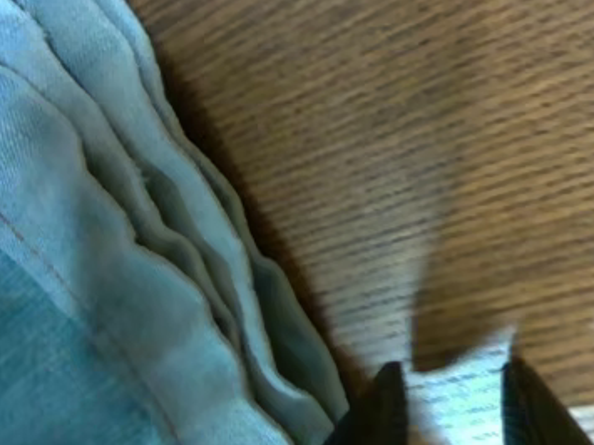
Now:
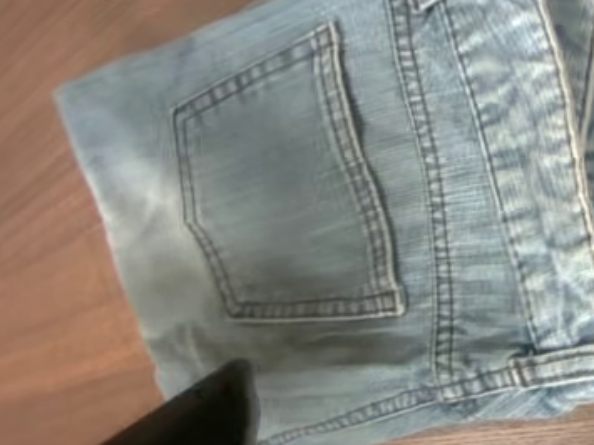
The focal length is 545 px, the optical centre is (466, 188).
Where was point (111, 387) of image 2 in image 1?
out of view
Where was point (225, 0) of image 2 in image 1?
out of view
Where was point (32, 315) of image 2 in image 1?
out of view
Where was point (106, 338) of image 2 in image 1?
out of view
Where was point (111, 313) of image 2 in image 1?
out of view
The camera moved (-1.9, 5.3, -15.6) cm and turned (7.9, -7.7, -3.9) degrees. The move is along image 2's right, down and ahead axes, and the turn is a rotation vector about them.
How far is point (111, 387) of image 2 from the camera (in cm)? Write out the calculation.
Same point in image 1: out of view, so can't triangulate
Estimated depth ≈ 40.1 cm
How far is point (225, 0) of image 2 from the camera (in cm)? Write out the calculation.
Same point in image 1: out of view, so can't triangulate
Estimated depth ≈ 30.3 cm
